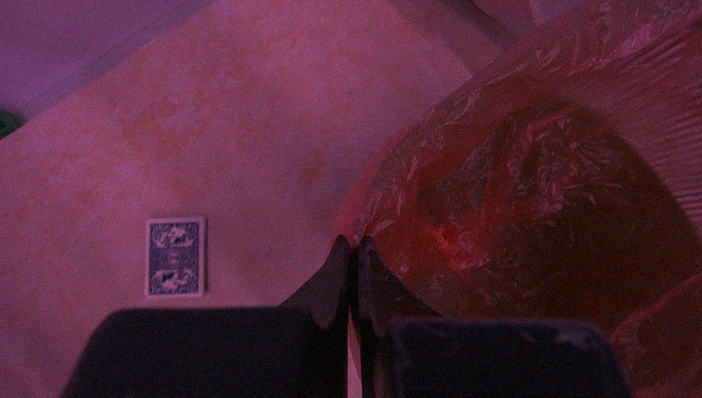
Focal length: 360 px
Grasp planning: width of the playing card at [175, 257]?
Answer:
roughly 67 mm
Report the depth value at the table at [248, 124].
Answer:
I'd estimate 445 mm.
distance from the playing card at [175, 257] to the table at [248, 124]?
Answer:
Just about 178 mm.
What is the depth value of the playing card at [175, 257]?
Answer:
Depth: 403 mm.
